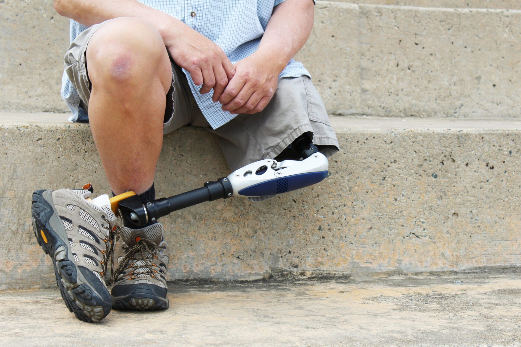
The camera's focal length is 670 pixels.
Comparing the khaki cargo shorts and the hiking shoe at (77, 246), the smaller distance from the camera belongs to the hiking shoe.
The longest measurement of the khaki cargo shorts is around 2.1ft.
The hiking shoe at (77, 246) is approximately 0.4ft in width.
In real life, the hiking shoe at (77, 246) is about 0.9ft long.
